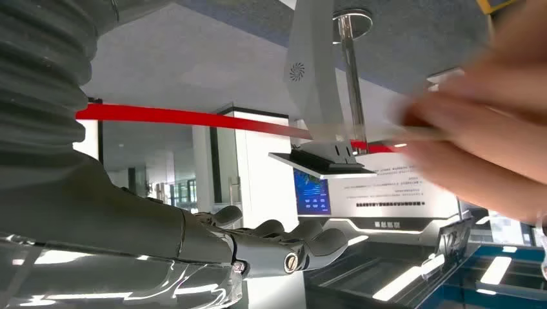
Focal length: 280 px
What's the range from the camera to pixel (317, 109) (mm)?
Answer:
1255 mm
